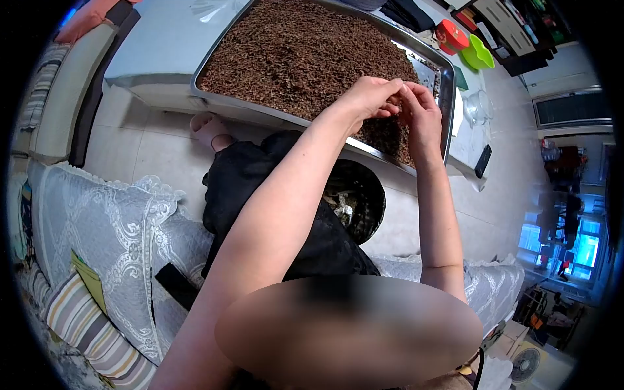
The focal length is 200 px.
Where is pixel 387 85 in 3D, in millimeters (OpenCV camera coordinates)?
(114, -166, 257)

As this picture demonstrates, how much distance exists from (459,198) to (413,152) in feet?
3.358

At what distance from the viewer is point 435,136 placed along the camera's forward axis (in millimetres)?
272

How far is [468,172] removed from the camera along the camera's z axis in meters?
0.515

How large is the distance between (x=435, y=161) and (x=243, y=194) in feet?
0.955

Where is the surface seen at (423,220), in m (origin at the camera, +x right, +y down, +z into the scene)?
(0.207, 0.047, 0.333)

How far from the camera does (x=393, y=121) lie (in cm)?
38.2

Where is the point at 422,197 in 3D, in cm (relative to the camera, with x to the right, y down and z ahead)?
(19.8, 0.3, 32.5)

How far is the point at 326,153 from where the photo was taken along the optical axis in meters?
0.236

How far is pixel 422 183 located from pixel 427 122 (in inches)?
4.21

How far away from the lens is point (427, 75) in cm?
41.8

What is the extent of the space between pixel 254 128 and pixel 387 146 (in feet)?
1.641

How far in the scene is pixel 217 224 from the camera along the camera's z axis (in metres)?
0.262

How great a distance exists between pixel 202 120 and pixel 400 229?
0.986 metres

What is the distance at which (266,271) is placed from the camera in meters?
0.210

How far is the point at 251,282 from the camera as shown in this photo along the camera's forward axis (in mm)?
202

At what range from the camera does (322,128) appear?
0.231m
